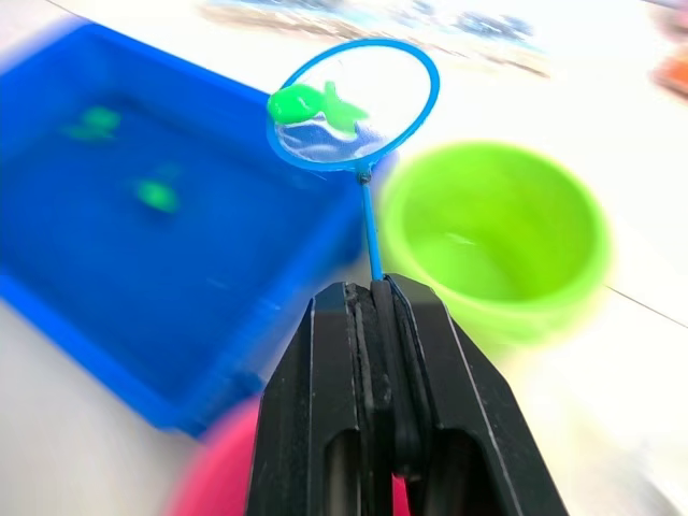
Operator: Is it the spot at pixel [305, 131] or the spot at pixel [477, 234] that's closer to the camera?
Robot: spot at pixel [305, 131]
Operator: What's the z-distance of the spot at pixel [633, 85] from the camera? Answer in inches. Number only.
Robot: 16.6
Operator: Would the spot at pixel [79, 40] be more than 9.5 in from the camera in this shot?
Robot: Yep.
